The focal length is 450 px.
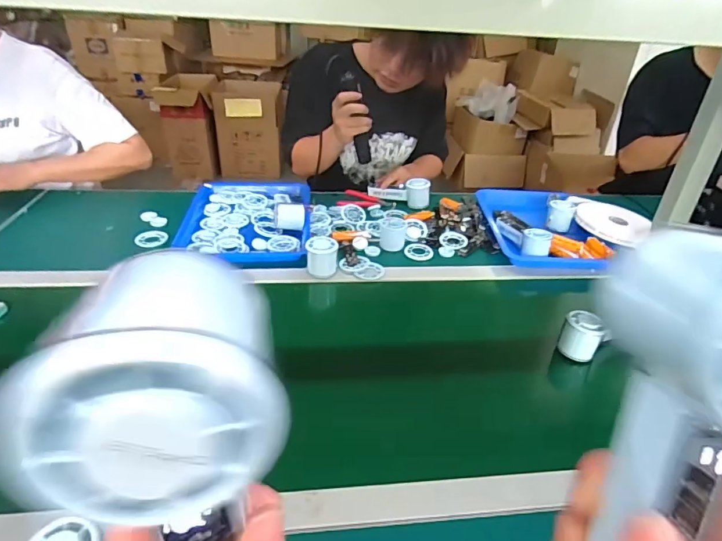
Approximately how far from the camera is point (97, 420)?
10.4cm

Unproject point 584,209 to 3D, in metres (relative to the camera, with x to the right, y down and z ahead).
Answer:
(0.499, -0.134, 0.984)

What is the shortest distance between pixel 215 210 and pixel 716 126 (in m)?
0.96

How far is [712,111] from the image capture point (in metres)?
0.71

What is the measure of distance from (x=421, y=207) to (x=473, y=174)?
1.92m

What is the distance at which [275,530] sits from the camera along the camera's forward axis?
0.15 m

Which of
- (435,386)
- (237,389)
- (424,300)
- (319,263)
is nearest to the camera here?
(237,389)

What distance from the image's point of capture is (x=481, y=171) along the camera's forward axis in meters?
2.82

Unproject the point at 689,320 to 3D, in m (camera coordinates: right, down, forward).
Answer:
(0.094, 0.014, 0.124)

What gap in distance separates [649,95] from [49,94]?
57.81 inches

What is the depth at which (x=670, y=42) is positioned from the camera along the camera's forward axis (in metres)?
2.15

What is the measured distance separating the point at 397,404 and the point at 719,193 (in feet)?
3.05

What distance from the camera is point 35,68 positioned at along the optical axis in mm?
1050

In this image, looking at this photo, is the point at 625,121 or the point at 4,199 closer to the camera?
the point at 4,199

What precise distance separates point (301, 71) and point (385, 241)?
0.55m

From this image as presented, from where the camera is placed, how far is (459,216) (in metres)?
1.02

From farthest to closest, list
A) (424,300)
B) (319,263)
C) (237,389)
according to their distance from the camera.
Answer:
(424,300) → (319,263) → (237,389)

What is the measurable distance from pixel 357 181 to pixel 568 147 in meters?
1.73

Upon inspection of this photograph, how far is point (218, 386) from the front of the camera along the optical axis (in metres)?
0.11

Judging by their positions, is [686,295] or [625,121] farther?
[625,121]

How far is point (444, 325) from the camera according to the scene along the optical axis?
1.20 m

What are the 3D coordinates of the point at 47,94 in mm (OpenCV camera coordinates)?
(-704, -396, 1072)

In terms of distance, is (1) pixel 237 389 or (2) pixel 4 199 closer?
(1) pixel 237 389
